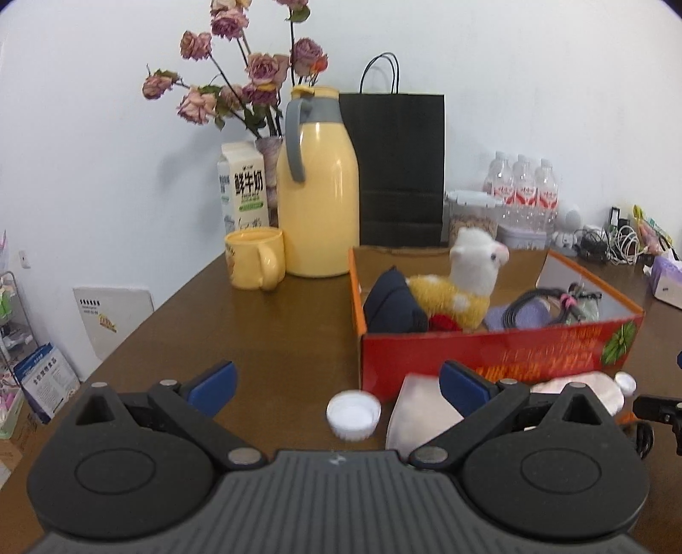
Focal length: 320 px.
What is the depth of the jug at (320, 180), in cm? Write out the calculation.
True size ≈ 13.1 cm
Opposite edges: (277, 182), (358, 179)
Size in pixels = √((358 − 277)² + (182 − 179)²) = 81 px
Depth = focal length × true size ÷ size in pixels = 320 × 13.1 ÷ 81 = 51.8 cm
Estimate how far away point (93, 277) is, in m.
0.871
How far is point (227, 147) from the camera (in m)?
0.535
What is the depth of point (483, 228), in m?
0.582
